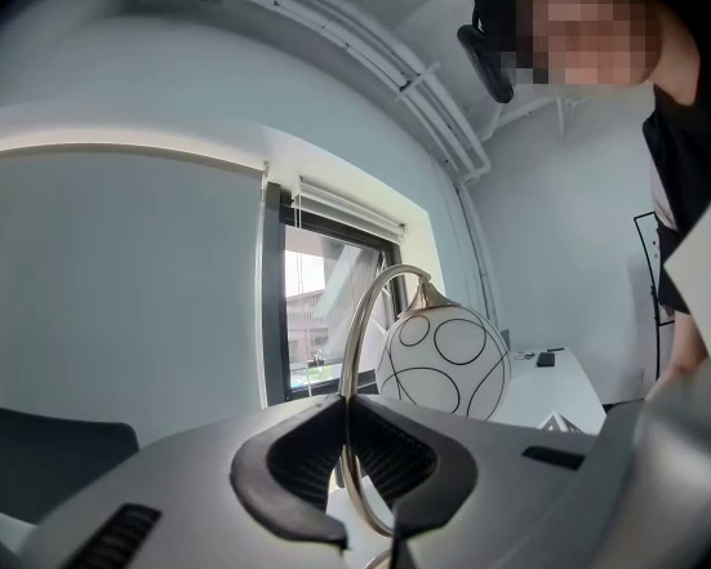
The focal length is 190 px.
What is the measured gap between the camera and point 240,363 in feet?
1.386

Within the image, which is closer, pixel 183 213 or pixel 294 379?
pixel 183 213

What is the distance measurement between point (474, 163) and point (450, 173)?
0.961 feet

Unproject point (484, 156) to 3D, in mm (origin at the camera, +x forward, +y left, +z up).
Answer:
(1679, -1363, 1368)

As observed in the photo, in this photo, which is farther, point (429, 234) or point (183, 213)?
point (429, 234)

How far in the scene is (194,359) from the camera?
35.1cm

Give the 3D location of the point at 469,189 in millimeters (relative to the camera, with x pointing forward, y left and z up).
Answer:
(2058, -1354, 1155)

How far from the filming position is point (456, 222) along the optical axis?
1540 millimetres

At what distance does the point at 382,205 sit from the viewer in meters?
0.971

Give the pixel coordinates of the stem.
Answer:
[351,358]

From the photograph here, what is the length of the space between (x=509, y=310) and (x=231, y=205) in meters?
2.267

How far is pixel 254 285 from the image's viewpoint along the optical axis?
505mm

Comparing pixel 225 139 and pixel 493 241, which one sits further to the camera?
pixel 493 241

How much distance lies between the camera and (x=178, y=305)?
1.177ft

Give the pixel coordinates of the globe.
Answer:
(444, 367)

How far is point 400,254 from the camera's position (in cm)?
118.2

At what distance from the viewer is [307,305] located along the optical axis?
81.7cm

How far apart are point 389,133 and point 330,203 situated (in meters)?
0.766

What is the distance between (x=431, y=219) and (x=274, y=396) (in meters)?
1.154
